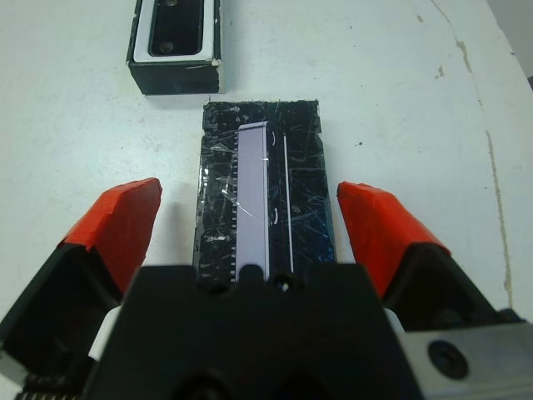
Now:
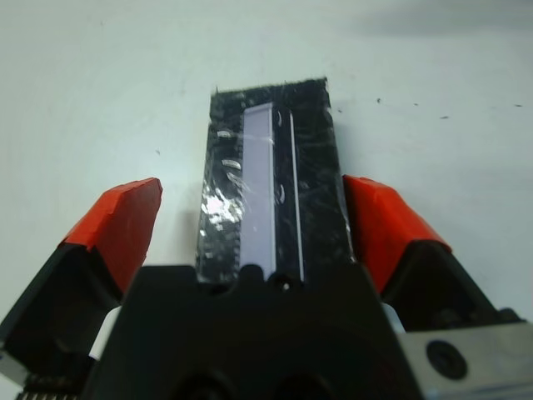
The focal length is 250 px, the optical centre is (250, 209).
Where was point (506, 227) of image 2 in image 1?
[318, 46]
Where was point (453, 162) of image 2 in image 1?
[293, 15]
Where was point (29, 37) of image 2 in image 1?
out of view
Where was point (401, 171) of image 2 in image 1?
[263, 19]
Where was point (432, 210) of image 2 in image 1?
[278, 38]
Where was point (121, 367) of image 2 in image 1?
on the gripper
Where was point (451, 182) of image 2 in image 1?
[291, 25]
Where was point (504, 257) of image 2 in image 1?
[314, 60]
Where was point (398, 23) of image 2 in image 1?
out of view
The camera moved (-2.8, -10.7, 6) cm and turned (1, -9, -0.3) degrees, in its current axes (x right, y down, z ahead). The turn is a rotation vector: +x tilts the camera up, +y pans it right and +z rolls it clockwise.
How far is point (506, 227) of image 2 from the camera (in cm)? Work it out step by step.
In image 1: (318, 46)
Lens distortion: too large to triangulate
Depth ≈ 9.2 cm
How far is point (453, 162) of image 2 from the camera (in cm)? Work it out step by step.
In image 1: (293, 15)
Lens distortion: small
Without the rotation = (293, 15) rotated by (-1, 9, 0.3) degrees = (335, 15)
Disparity in y = 15 − 162 = -147 px
Pixels from centre = 15 − 209 = -194 px
Depth = (focal length × move down − pixels from centre × move ahead) / disparity = (250 × (-10.7) − (-194) × 6) / (-147) = (-2675 − (-1164)) / (-147) = -1511 / (-147) = 10.3 cm
